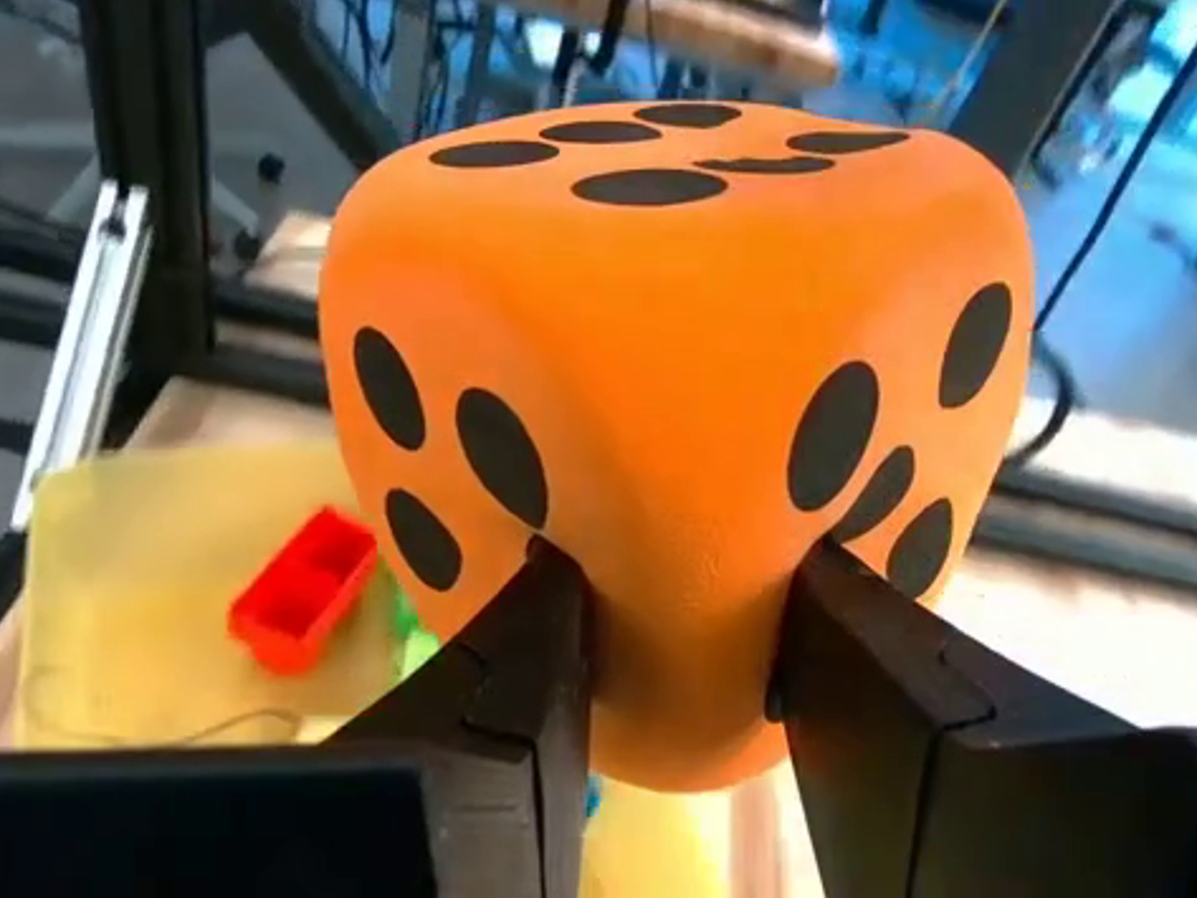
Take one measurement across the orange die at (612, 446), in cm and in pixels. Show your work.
True size: about 9.9 cm
Opposite edges: (340, 446), (1005, 446)
Apparent size = 1005 - 340 = 665 px
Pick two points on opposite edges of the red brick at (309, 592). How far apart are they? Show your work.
True size: about 3.7 cm
Opposite edges: (271, 559), (340, 619)
Apparent size = sqrt((340 - 271)^2 + (619 - 559)^2) = 91 px
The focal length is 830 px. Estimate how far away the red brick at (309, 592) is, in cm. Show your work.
Depth = focal length * true size / apparent size = 830 * 3.7 / 91 = 33.7 cm
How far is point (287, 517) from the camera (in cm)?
37.0
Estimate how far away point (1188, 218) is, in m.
3.761
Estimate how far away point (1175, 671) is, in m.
0.476
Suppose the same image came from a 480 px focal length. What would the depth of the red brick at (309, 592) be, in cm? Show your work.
Depth = focal length * true size / apparent size = 480 * 3.7 / 91 = 19.5 cm
